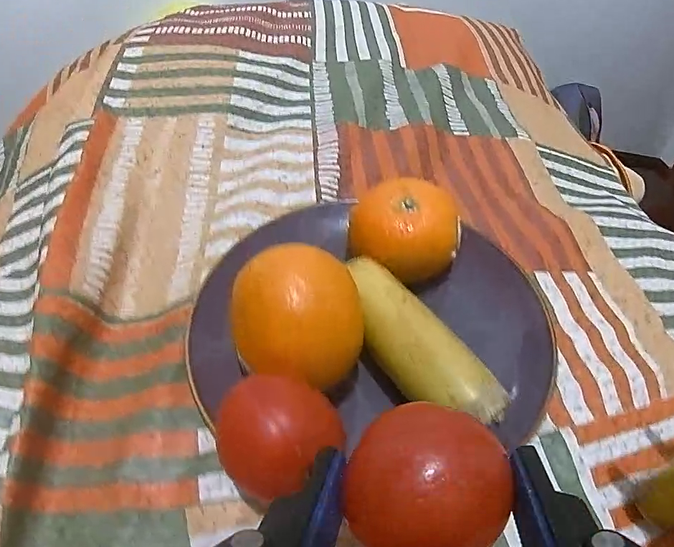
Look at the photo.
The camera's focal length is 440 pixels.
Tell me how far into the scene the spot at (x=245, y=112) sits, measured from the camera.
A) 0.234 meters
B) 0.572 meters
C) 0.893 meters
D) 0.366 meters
D
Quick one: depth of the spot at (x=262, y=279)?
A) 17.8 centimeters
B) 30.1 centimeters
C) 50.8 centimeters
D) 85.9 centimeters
A
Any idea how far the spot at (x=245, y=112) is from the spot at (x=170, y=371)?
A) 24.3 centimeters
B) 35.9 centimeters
A
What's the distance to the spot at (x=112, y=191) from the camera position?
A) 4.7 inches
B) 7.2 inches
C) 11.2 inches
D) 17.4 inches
C
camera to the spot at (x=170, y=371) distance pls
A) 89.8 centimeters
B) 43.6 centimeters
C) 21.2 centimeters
C
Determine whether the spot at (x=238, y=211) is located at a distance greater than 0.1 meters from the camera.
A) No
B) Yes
B
